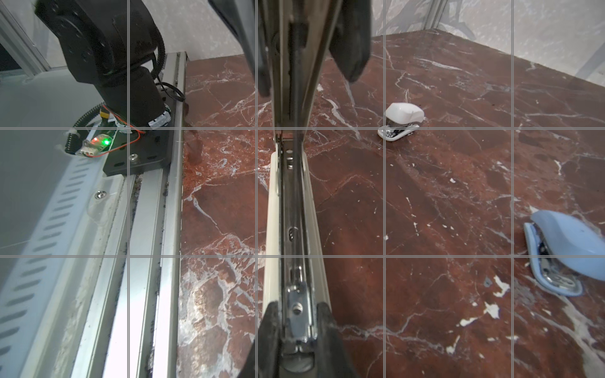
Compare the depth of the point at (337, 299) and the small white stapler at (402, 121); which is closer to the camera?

The point at (337, 299).

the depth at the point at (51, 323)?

153 mm.

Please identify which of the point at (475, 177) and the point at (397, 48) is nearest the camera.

The point at (475, 177).

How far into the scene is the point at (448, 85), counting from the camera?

392 mm.

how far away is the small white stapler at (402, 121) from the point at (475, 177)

100 mm.

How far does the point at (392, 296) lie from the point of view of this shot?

162 mm.

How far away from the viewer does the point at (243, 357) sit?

141 mm.

